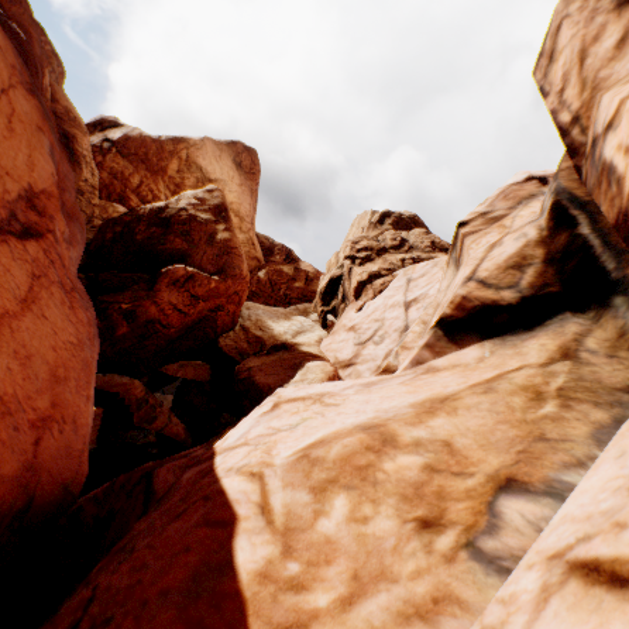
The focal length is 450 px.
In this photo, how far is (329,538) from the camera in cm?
529

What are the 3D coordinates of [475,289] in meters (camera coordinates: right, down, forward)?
(2.94, -0.47, 8.50)

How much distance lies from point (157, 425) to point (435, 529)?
993 inches

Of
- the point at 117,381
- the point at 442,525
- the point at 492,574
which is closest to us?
the point at 492,574

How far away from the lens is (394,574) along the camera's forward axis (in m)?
4.85

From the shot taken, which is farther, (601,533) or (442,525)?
(442,525)

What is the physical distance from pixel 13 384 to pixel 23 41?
1226cm

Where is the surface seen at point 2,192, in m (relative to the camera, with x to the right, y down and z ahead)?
(-6.52, -2.55, 8.93)

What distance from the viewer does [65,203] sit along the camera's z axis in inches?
485

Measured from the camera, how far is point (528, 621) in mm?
3278

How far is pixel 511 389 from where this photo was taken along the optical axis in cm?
666

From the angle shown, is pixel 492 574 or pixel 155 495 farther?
pixel 155 495

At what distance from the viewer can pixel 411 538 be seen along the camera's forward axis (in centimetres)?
515

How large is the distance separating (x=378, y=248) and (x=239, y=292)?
11430 millimetres

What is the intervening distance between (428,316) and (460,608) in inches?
343

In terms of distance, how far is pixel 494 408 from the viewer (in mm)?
6444

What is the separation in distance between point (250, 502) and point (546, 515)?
340 cm

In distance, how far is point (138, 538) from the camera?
6.65 m

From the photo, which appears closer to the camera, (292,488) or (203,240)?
(292,488)

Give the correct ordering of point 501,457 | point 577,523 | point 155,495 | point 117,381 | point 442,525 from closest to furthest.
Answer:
point 577,523
point 442,525
point 501,457
point 155,495
point 117,381

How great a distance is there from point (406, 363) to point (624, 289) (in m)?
3.57

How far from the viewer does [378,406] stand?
726 centimetres

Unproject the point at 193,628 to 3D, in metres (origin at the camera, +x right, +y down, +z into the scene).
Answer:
(-1.27, 3.26, 4.71)
